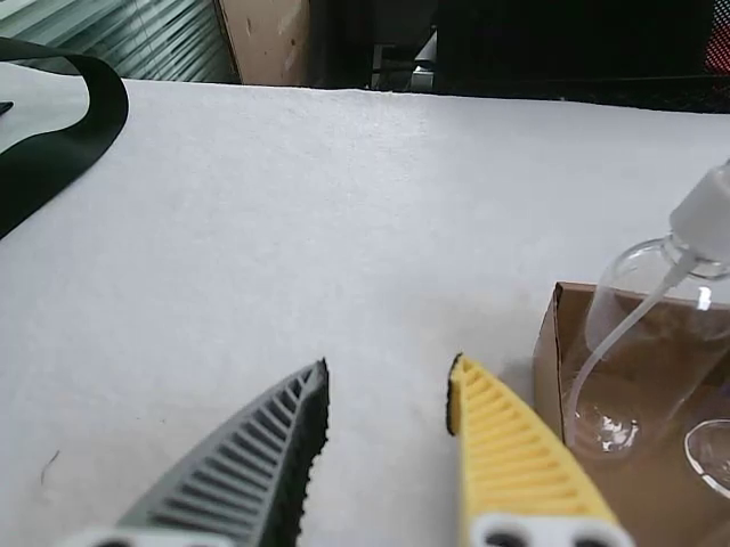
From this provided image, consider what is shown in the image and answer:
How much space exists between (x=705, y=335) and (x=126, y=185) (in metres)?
0.373

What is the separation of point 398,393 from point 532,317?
3.59 inches

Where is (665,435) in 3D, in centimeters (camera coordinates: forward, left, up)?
(23.4, -13.6, -7.3)

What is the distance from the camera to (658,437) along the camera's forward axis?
22.1 cm

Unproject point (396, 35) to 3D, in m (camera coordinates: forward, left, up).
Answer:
(1.630, -0.098, 0.753)

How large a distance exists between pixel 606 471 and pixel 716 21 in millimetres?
493

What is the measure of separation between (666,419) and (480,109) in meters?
0.316

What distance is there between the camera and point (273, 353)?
0.909 ft

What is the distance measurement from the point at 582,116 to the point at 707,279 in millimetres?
329

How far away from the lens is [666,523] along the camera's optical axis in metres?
0.210

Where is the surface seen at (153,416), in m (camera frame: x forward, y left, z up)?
(0.253, 0.104, -0.070)

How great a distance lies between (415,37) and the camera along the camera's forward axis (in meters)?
1.615

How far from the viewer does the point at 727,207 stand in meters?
0.133

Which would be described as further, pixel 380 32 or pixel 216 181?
pixel 380 32

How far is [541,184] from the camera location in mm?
376

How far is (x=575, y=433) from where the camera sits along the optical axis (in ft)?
0.734

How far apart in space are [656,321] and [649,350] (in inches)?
0.57

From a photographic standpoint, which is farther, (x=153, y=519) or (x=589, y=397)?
(x=589, y=397)

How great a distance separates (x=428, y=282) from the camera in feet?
1.022

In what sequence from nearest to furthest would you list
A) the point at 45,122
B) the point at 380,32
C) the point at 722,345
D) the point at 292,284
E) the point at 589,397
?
the point at 722,345 → the point at 589,397 → the point at 292,284 → the point at 45,122 → the point at 380,32

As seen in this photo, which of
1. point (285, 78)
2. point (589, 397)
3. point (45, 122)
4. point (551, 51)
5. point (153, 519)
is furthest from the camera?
point (285, 78)

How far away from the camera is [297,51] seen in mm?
1293

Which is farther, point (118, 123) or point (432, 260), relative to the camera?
point (118, 123)
